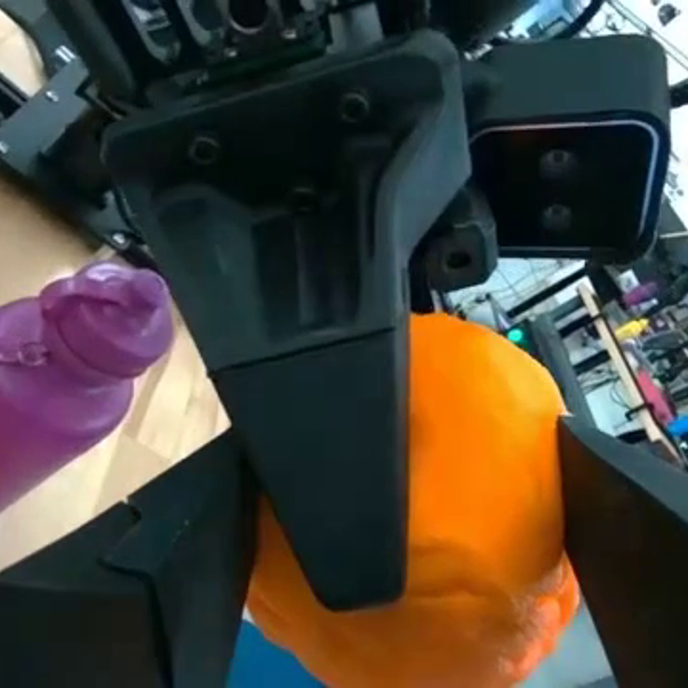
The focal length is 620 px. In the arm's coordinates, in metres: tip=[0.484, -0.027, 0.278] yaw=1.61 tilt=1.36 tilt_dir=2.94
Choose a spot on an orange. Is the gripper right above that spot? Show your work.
Orange: at (467, 631)
Spot straight below the gripper: (412, 444)
Error right in the picture ~ 0.010 m
Error up in the picture ~ -0.030 m
Picture right, in the arm's axes = (cos(yaw), sin(yaw)) = (cos(1.61), sin(1.61)) = (-0.039, 0.999)
Picture up, in the arm's axes = (-sin(yaw), cos(yaw)) = (-0.999, -0.039)
Move = error right * picture right + error up * picture up = 0.010 * (-0.039, 0.999) + (-0.030) * (-0.999, -0.039) = (0.030, 0.011) m
New position = tip + move = (0.484, -0.027) + (0.030, 0.011) = (0.514, -0.016) m
Distance to move = sqrt(0.030**2 + 0.011**2) = 0.032 m
Lined up (within 0.02 m)? 0.032 >= 0.02, so no
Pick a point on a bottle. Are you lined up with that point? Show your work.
Bottle: at (21, 400)
Spot straight below the gripper: (412, 444)
Error right in the picture ~ -0.028 m
Error up in the picture ~ 0.098 m
Picture right, in the arm's axes = (cos(yaw), sin(yaw)) = (cos(1.61), sin(1.61)) = (-0.039, 0.999)
Picture up, in the arm's axes = (-sin(yaw), cos(yaw)) = (-0.999, -0.039)
Move = error right * picture right + error up * picture up = -0.028 * (-0.039, 0.999) + 0.098 * (-0.999, -0.039) = (-0.097, -0.032) m
New position = tip + move = (0.484, -0.027) + (-0.097, -0.032) = (0.387, -0.059) m
Distance to move = sqrt((-0.097)**2 + (-0.032)**2) = 0.102 m
Lined up (within 0.02 m)? 0.102 >= 0.02, so no
